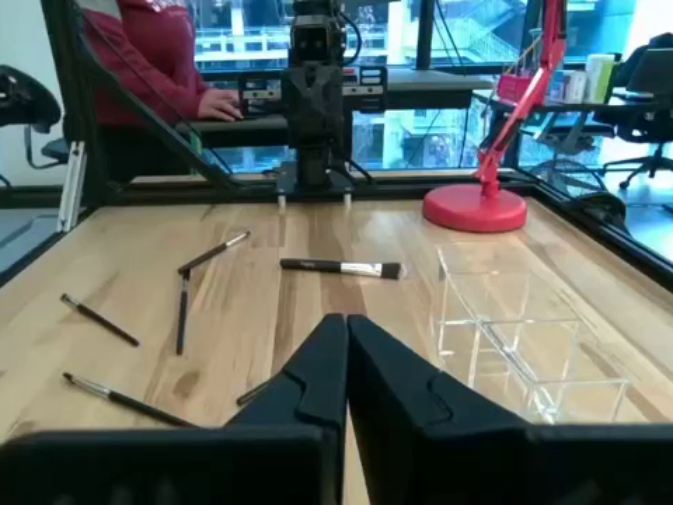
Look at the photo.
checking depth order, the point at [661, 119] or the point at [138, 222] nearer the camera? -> The point at [138, 222].
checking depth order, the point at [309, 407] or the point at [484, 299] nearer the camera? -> The point at [309, 407].
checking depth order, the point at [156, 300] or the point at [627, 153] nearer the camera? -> The point at [156, 300].
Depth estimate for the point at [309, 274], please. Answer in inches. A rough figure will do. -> 21 in.
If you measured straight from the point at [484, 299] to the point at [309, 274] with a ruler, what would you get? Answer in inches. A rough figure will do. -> 7 in.
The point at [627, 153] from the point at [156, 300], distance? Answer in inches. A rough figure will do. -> 160 in.
